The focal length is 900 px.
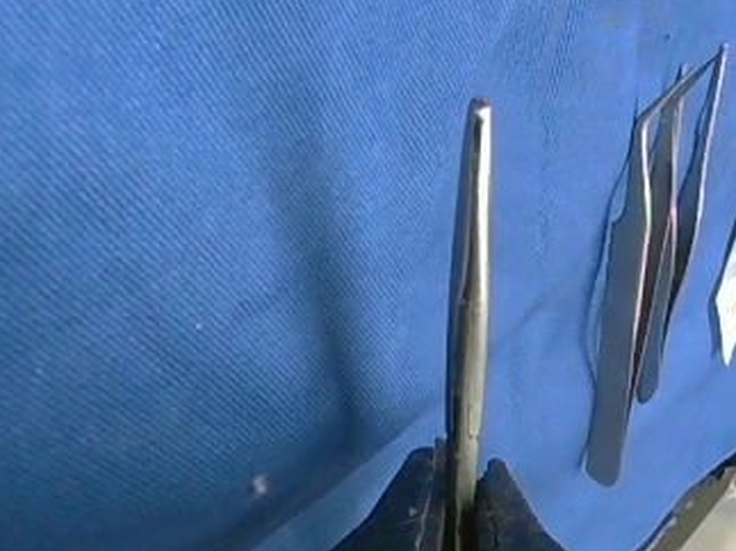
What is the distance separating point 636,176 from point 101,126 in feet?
0.396

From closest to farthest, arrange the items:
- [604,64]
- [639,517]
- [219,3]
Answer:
[219,3] → [604,64] → [639,517]

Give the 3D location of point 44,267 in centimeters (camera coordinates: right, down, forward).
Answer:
(-3.0, -0.1, 8.7)

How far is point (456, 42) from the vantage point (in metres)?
0.120

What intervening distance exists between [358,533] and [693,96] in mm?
130

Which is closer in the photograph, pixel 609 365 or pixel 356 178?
pixel 356 178

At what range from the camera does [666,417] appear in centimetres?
27.8

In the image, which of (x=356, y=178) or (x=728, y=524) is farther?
(x=728, y=524)

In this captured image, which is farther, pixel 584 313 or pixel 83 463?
pixel 584 313

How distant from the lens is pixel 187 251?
99 millimetres

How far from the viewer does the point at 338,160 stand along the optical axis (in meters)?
0.112

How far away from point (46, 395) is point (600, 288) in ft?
0.431

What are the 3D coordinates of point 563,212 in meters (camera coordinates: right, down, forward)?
(0.036, -0.012, 0.165)

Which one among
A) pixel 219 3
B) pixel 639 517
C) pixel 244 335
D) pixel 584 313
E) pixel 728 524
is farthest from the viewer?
pixel 728 524

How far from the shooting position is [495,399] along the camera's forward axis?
178 millimetres

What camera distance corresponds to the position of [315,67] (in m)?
0.103

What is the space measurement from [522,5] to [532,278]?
2.17 inches

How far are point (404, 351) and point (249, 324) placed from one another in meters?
0.037

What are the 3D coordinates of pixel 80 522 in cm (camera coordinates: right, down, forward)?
(-3.2, 2.8, 10.3)

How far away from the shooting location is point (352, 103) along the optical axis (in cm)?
10.9

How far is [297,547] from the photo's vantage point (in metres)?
0.143

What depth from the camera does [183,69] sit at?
3.54 inches

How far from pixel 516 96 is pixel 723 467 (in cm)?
35.1
